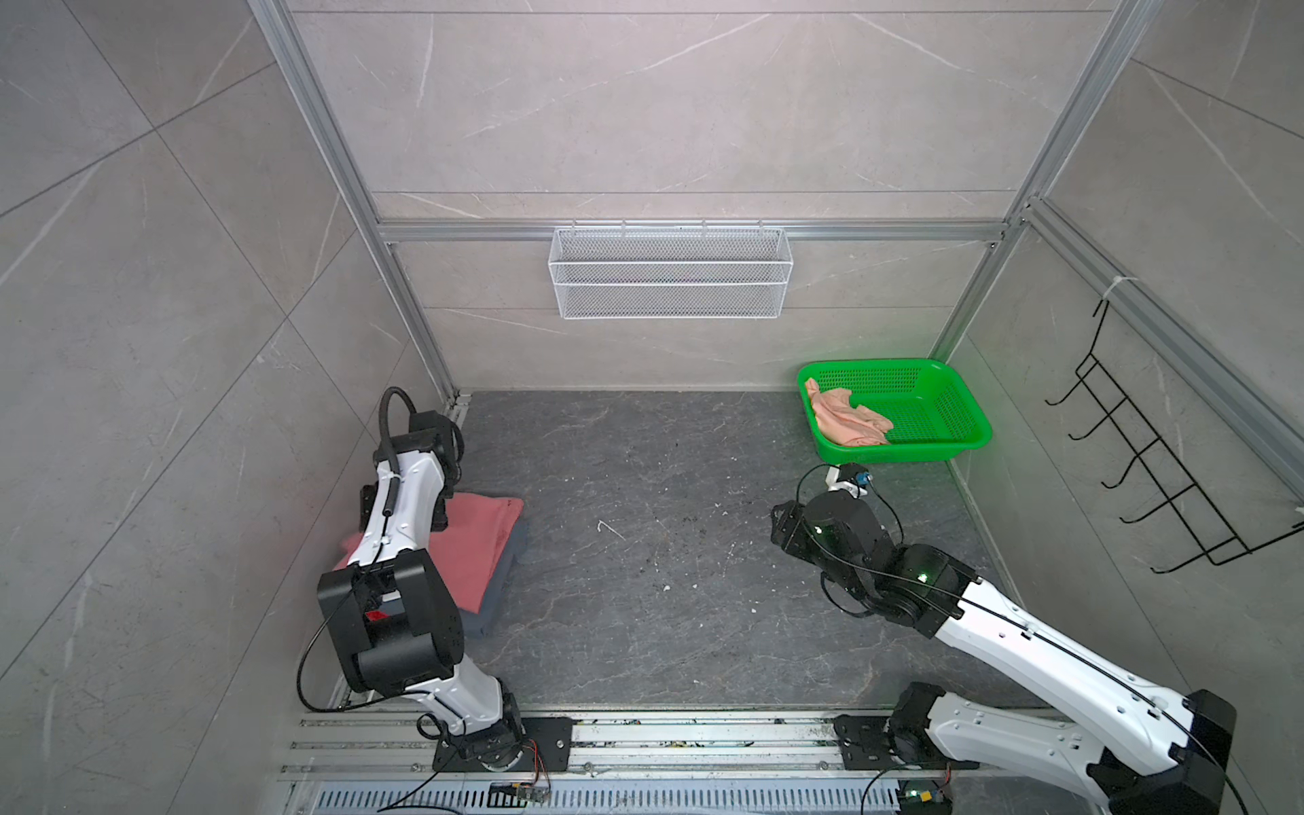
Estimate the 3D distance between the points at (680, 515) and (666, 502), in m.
0.041
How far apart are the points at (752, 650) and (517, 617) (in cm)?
41.5
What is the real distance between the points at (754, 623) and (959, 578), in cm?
44.0
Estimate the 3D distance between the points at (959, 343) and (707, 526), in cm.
72.0
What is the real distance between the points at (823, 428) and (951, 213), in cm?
46.6
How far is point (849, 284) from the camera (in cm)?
104.7
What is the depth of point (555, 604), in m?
0.894
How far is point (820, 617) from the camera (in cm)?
87.7
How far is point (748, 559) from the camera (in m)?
0.946
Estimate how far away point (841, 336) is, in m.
1.157
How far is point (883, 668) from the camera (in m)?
0.828
